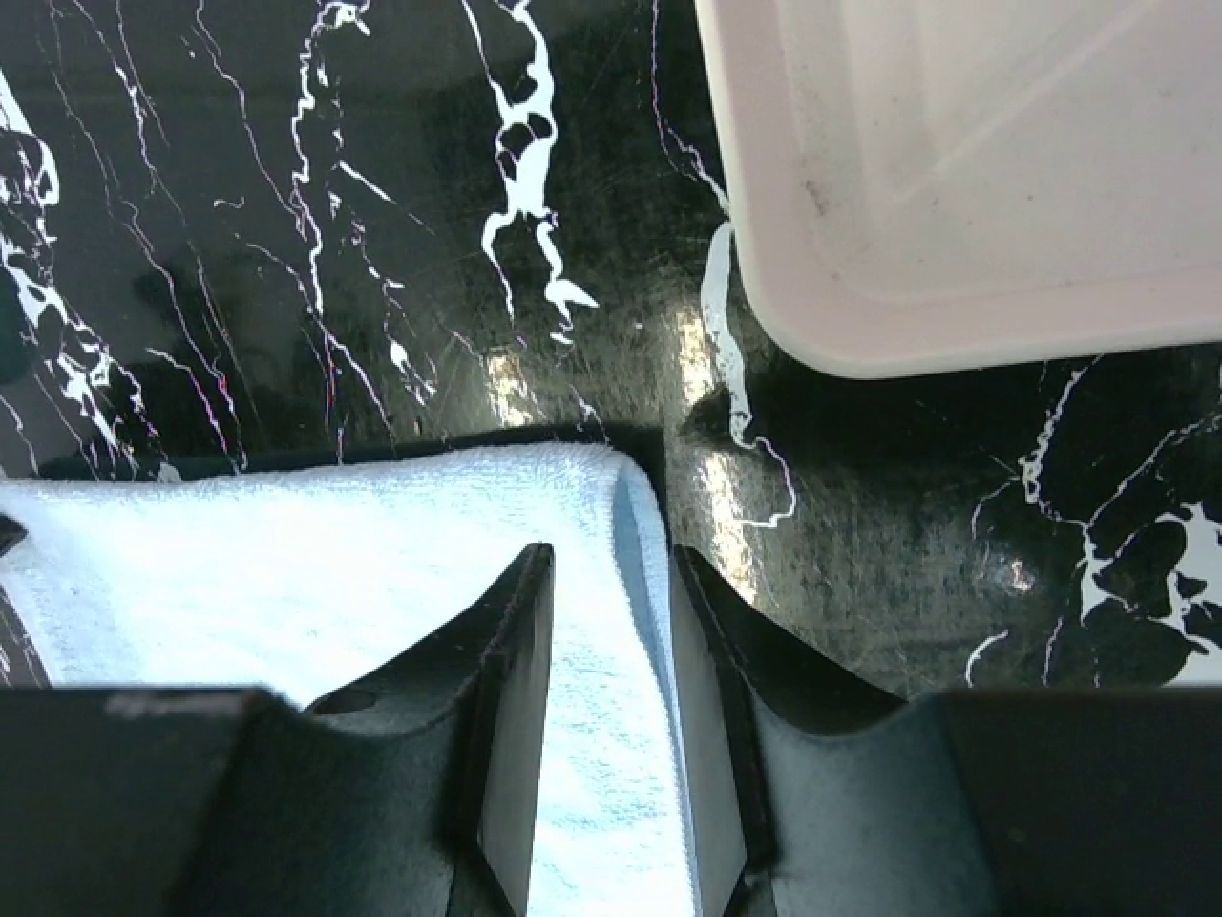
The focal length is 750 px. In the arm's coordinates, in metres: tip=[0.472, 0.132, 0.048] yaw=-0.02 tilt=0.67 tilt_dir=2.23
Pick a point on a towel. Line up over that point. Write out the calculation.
Towel: at (287, 581)
Going straight down, the gripper lands at: (680, 497)
Error right in the image ~ -0.145 m
Error up in the image ~ -0.058 m
Image right, in the arm's axes = (cos(yaw), sin(yaw)) = (cos(-0.02), sin(-0.02)) = (1.000, -0.020)
Image up, in the arm's axes = (-sin(yaw), cos(yaw)) = (0.020, 1.000)
Move = error right * image right + error up * image up = -0.145 * (1.000, -0.020) + (-0.058) * (0.020, 1.000) = (-0.146, -0.055) m
Target = tip + move = (0.472, 0.132) + (-0.146, -0.055) = (0.326, 0.077) m
Length of the move = sqrt((-0.146)**2 + (-0.055)**2) = 0.156 m
Already lined up (within 0.02 m)? 0.156 >= 0.02, so no
